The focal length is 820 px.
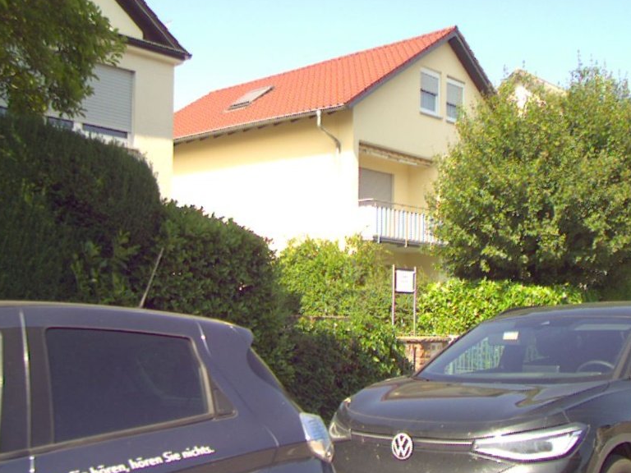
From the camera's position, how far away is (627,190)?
1551cm

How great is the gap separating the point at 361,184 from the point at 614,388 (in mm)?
20195

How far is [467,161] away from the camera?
1628cm

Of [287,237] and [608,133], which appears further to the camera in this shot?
[287,237]

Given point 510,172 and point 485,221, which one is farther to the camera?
point 485,221

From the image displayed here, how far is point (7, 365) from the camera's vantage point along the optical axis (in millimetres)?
2454

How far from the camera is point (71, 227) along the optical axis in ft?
25.1

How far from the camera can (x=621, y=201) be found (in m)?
15.5

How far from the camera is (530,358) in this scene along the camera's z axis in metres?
5.56

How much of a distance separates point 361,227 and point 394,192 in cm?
590

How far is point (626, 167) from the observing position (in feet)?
51.3

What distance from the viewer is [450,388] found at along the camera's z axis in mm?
5091

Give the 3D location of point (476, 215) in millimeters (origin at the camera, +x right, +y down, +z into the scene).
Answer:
(3106, -358, 16565)

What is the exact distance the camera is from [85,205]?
25.3 ft

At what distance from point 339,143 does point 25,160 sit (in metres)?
15.9

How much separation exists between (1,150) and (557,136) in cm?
1178

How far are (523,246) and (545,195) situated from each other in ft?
3.30

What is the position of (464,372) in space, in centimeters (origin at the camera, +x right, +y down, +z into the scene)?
(102, 91, 574)

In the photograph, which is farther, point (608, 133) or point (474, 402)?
point (608, 133)

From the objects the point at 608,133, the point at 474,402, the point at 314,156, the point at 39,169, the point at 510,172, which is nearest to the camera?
the point at 474,402

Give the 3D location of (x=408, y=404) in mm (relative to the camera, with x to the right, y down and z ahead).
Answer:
(557, 981, 4956)

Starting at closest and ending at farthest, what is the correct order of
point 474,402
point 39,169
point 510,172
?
point 474,402, point 39,169, point 510,172

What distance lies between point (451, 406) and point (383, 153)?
19.7m
